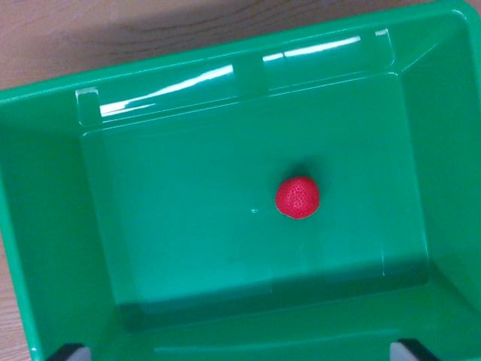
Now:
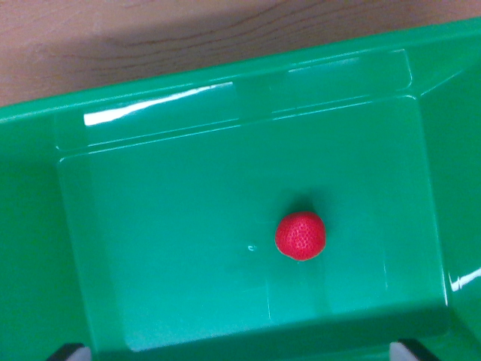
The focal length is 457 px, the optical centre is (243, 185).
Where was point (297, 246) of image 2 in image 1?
[295, 205]
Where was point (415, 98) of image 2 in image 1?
[397, 75]
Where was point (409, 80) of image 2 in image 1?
[392, 58]
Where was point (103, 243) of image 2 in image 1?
[122, 208]
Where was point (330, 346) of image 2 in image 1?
[324, 296]
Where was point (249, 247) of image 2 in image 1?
[253, 210]
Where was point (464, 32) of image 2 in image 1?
[431, 12]
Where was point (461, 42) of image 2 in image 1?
[429, 21]
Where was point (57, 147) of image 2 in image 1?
[80, 123]
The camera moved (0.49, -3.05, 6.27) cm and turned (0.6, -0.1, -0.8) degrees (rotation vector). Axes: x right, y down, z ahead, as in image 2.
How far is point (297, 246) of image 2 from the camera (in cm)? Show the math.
In image 1: (295, 205)
Lens distortion: small
Without the rotation = (295, 205) rotated by (-0.6, 0.1, 0.8) degrees = (296, 211)
Shift in y = 211 - 246 = -35 px
Pixels from centre = 211 - 185 = 26 px
Depth = (focal length × move down - pixels from centre × move ahead) / shift = (457 × (-3.05) - 26 × 6.27) / (-35) = (-1393.85 - 163.02) / (-35) = -1556.87 / (-35) = 44.5 cm
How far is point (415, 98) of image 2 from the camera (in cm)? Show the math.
In image 1: (397, 75)
Lens distortion: small
Without the rotation = (397, 75) rotated by (-0.6, 0.1, 0.8) degrees = (399, 82)
Shift in x = 399 - 415 = -16 px
Pixels from centre = 399 - 243 = 156 px
Depth = (focal length × move right - pixels from centre × move ahead) / shift = (457 × 0.49 - 156 × 6.27) / (-16) = (223.93 - 978.12) / (-16) = -754.19 / (-16) = 47.1 cm
